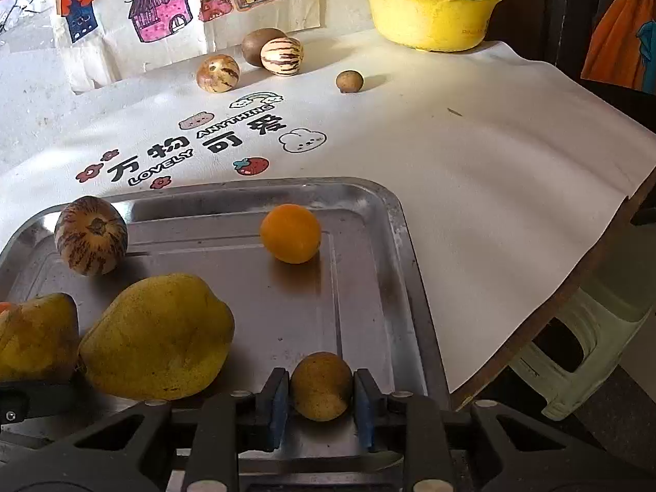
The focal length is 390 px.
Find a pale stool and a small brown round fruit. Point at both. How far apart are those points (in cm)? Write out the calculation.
Pale stool: at (585, 344), depth: about 56.6 cm
Small brown round fruit: at (320, 385), depth: about 13.4 cm
Offset in the image plane: about 47.7 cm
Depth offset = 56.6 - 13.4 = 43.2 cm
Straight-line distance = sqrt(offset in the image plane^2 + depth offset^2) = sqrt(47.7^2 + 43.2^2) = 64.4 cm
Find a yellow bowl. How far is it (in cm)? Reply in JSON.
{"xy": [430, 18], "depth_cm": 39.5}
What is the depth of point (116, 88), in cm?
39.7
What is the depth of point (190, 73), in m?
0.438
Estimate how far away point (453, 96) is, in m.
0.365
